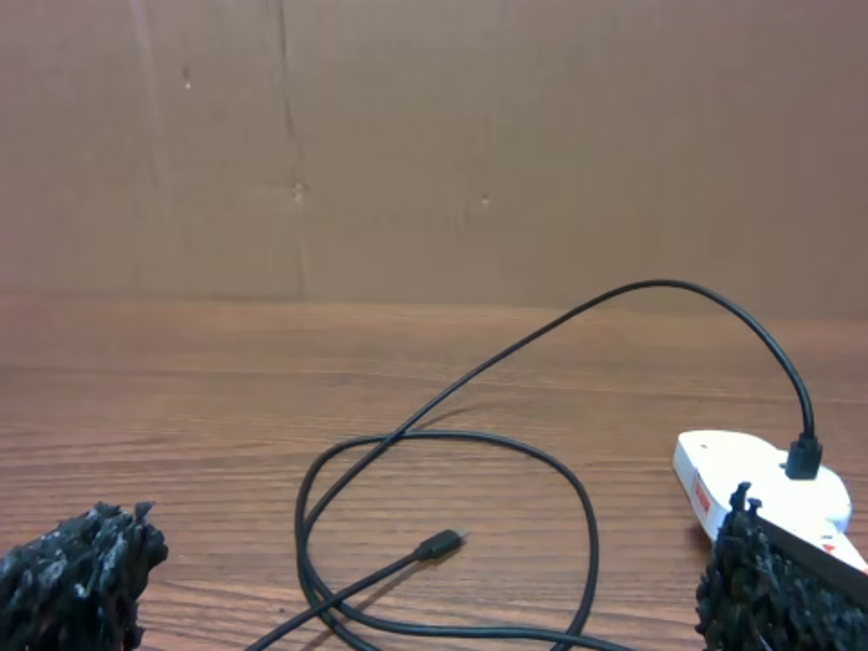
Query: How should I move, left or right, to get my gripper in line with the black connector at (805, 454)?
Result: right
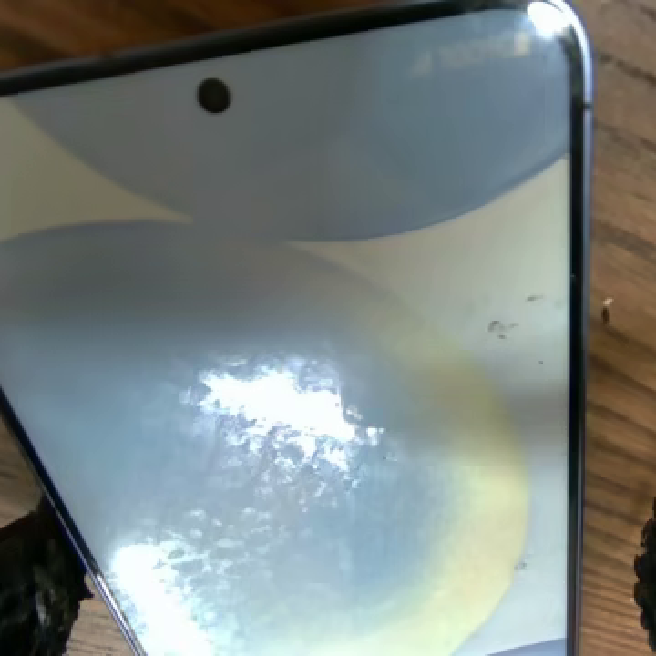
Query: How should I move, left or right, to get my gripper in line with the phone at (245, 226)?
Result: left
